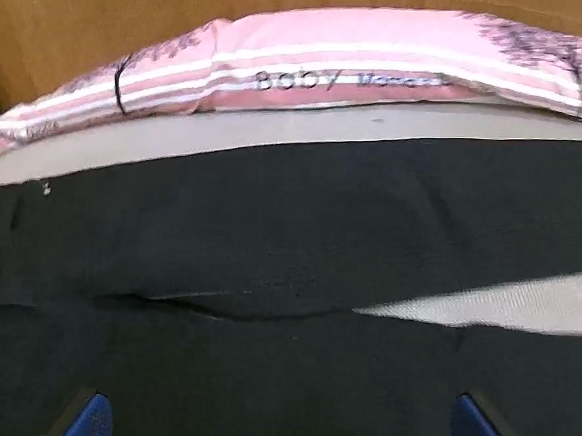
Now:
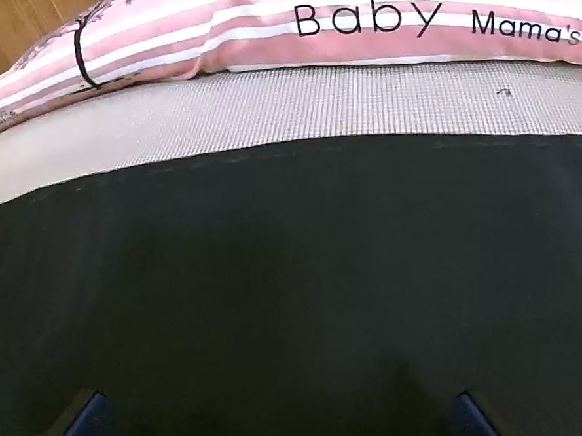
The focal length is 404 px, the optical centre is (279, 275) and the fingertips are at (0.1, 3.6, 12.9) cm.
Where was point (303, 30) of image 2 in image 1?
[261, 86]
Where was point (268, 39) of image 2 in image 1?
[241, 91]
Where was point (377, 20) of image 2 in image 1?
[304, 81]
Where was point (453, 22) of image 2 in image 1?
[348, 81]
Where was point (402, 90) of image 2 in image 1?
[318, 122]
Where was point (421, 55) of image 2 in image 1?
[330, 101]
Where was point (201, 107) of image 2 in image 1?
[197, 130]
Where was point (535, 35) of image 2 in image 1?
[400, 85]
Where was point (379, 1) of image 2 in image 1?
[305, 69]
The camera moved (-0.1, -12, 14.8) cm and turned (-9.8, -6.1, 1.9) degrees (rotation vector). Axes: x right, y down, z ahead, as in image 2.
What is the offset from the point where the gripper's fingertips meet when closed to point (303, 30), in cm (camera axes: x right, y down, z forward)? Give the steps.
Match in image 1: (261, 86)
Lens distortion: too large to triangulate
Estimated depth ≈ 22.8 cm
Right of the camera ≈ 1.5 cm
Down from the camera ≈ -16.0 cm
From the fingertips = (right, down, depth) - fingertips = (1.5, -16.0, 22.8) - (0.1, 3.6, 12.9) = (1.4, -19.6, 9.9) cm
Would the fingertips close on that exact spot? no
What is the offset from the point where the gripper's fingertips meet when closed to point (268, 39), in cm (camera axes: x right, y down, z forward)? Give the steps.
Match in image 1: (241, 91)
Lens distortion: too large to triangulate
Estimated depth ≈ 23.9 cm
Right of the camera ≈ -0.7 cm
Down from the camera ≈ -15.9 cm
From the fingertips = (right, down, depth) - fingertips = (-0.7, -15.9, 23.9) - (0.1, 3.6, 12.9) = (-0.8, -19.5, 11.0) cm
Would the fingertips close on that exact spot? no
